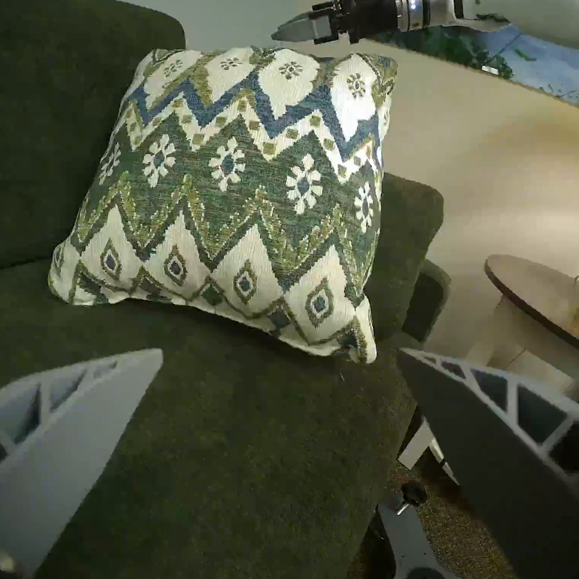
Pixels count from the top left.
20 cm: is the throw pillow wider than that? yes
the round side table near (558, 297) or the throw pillow nearer to camera the throw pillow
